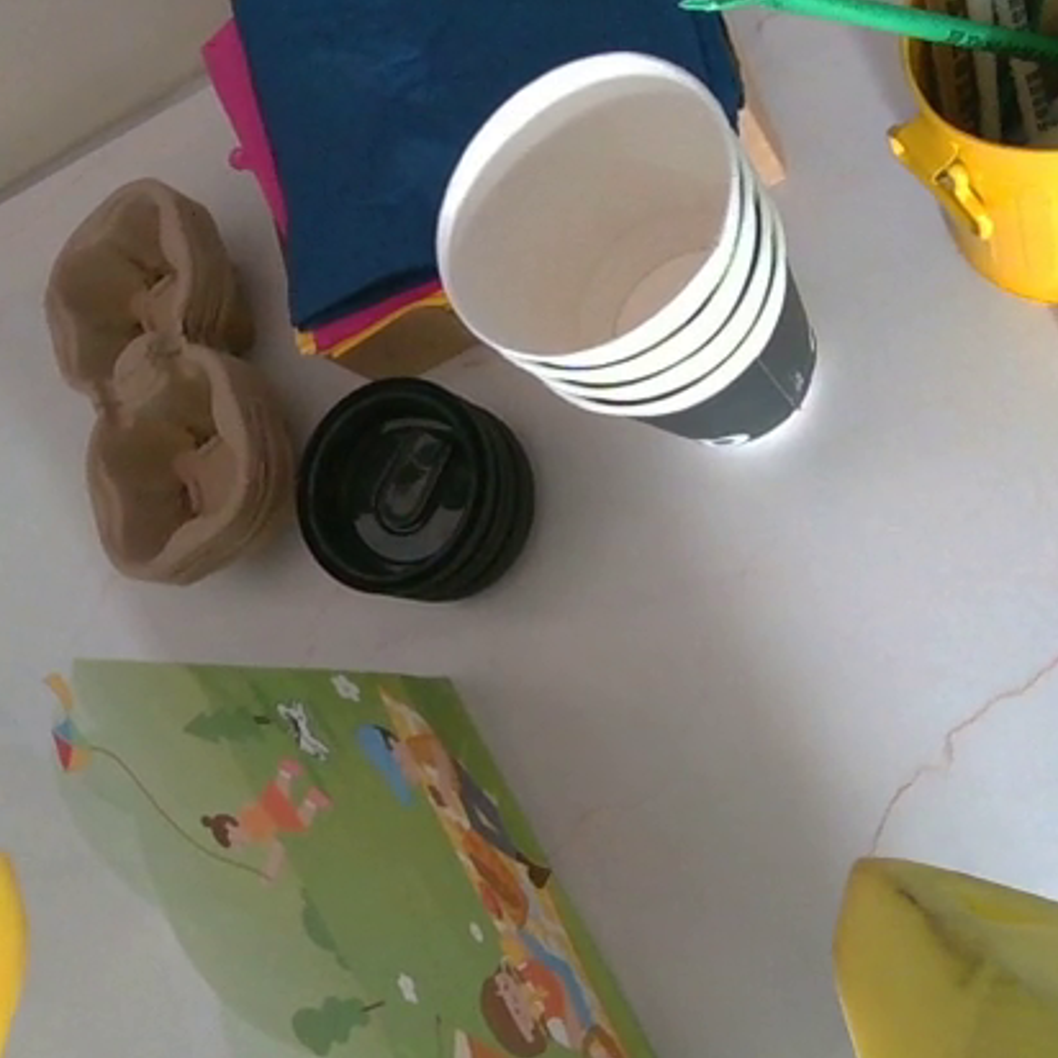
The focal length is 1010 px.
If someone blew on the brown cup carrier from the side facing the middle of the photo, which way would it drift in the image, right or left?
Options: right | left
Answer: left
Using only one horizontal arrow key, which one, left or right, walks a crosshair from the brown cup carrier onto the takeout coffee cups?
Options: right | left
Answer: right
